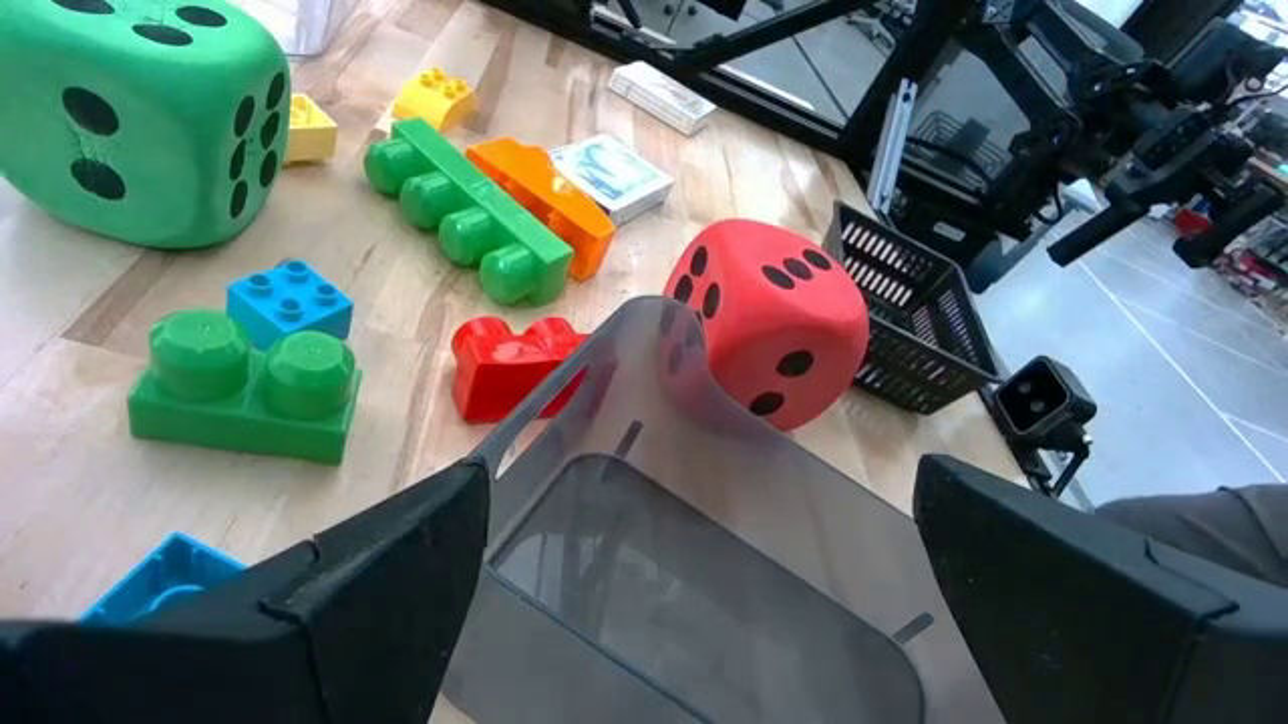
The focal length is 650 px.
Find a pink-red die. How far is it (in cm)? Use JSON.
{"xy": [769, 322], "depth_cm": 28.7}
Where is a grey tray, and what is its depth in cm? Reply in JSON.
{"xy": [685, 523], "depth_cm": 28.1}
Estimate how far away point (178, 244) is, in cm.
26.4
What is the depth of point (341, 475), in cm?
23.1
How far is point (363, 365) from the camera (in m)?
0.270
